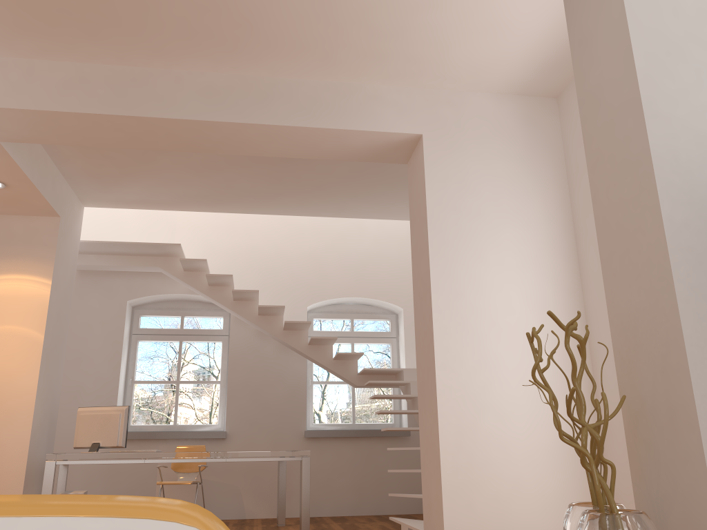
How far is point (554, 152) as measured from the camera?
4.72m

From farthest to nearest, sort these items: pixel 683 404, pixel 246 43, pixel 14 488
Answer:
1. pixel 14 488
2. pixel 246 43
3. pixel 683 404

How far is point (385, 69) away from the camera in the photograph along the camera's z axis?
4.48 metres

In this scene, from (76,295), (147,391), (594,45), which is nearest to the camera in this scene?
(594,45)

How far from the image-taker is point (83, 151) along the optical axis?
221 inches

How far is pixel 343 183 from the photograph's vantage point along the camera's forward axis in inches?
250

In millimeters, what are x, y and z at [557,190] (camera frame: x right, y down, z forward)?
(1542, -566, 4627)

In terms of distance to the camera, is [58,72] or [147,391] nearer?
[58,72]

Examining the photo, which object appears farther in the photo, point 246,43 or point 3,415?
point 3,415

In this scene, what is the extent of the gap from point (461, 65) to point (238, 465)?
5339 millimetres

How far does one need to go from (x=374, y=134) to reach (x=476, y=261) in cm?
122

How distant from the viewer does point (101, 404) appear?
739 centimetres

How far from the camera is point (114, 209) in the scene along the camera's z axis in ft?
26.7

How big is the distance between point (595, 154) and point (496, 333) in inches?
87.3

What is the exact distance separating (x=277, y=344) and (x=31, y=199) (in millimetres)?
3433

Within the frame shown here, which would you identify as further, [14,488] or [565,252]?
[14,488]

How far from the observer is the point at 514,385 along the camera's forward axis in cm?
412

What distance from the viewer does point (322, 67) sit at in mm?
4448

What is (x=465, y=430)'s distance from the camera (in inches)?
157

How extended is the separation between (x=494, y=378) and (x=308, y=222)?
4.83 metres

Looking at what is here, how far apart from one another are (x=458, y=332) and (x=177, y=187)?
360 cm

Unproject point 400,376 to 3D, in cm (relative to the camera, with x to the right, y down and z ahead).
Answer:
(54, 128, 705)

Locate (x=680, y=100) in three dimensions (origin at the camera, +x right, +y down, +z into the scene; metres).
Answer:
(1.03, -0.52, 1.93)
